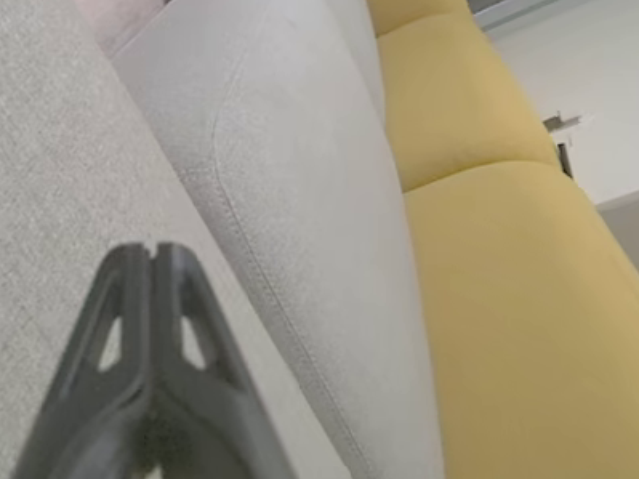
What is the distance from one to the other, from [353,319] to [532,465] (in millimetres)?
412

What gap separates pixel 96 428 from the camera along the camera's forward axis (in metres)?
0.072

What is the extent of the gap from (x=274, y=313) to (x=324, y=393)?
0.091m

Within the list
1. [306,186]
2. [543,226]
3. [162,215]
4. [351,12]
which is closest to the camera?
[162,215]

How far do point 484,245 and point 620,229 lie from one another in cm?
59.3

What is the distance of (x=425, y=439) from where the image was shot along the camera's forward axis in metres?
0.838

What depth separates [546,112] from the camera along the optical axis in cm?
252.2

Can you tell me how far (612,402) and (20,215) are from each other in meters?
0.973

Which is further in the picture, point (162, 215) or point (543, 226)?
point (543, 226)

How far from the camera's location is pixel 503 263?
1.408 m

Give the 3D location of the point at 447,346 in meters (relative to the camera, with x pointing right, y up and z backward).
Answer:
(0.186, -0.161, -1.263)

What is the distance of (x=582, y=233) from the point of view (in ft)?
4.774

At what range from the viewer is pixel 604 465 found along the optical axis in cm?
98.8

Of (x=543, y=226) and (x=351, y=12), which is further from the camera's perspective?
(x=351, y=12)

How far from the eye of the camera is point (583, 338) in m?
1.187

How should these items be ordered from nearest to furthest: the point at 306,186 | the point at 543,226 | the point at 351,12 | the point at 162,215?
1. the point at 162,215
2. the point at 306,186
3. the point at 543,226
4. the point at 351,12

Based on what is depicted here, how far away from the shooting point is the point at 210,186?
602mm

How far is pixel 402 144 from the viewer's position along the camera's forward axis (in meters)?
1.927

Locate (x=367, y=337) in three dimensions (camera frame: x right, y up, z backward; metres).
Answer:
(0.041, -0.090, -0.754)

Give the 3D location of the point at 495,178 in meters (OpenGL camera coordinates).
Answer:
(0.339, 0.124, -1.665)

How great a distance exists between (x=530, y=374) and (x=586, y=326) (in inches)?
4.77

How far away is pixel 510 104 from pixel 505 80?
189mm
